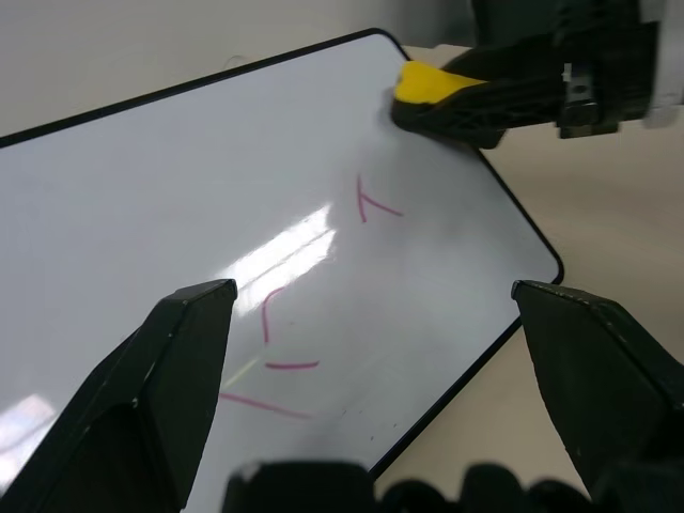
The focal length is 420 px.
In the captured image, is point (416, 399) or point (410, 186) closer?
point (416, 399)

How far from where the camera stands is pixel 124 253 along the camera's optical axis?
16.7 centimetres

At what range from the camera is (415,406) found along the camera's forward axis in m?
0.195

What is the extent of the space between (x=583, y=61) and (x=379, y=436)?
178 mm

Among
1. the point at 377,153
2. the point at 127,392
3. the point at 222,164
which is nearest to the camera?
the point at 127,392

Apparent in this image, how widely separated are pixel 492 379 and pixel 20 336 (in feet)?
0.668

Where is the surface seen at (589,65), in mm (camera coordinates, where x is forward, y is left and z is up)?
(166, -99, 77)

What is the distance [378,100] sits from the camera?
24.6 cm

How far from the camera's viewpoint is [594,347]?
7.2cm

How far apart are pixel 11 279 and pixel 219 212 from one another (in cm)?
8.0

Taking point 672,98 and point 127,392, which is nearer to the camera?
point 127,392

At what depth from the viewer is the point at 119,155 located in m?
0.179

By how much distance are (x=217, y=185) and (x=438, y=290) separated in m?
0.121

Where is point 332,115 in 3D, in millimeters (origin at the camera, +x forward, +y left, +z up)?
(230, 5, 78)

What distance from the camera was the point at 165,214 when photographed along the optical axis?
17.8cm

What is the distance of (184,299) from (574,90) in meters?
0.174

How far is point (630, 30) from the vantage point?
156 mm

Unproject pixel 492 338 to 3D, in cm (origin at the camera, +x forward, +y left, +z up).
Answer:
(22.2, -7.9, -4.2)

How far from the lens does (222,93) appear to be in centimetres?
20.8

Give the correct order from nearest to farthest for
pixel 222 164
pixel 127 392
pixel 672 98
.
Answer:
pixel 127 392 < pixel 672 98 < pixel 222 164

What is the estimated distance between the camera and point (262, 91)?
0.713ft

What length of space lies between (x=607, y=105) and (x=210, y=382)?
0.180m

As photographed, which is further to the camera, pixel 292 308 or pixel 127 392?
pixel 292 308
